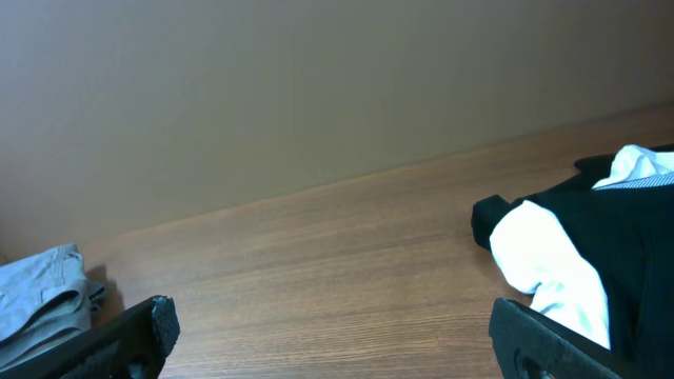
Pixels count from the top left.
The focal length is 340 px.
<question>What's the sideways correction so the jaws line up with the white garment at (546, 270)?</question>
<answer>176 millimeters right</answer>
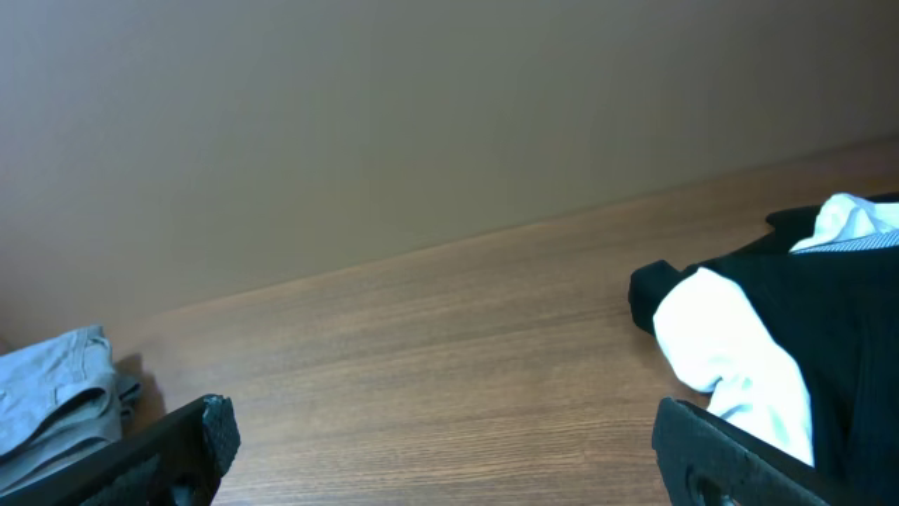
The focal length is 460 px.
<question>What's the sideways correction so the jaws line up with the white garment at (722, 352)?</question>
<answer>176 millimeters right</answer>
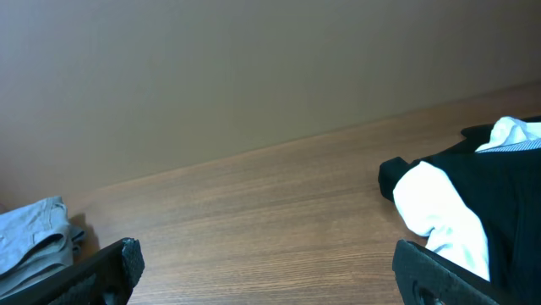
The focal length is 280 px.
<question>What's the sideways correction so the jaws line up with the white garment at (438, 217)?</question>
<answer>176 millimeters right</answer>
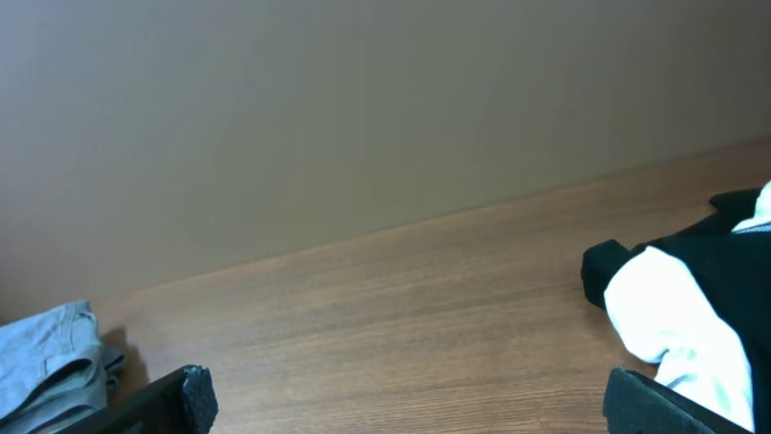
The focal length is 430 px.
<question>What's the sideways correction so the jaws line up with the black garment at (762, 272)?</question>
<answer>266 millimeters right</answer>
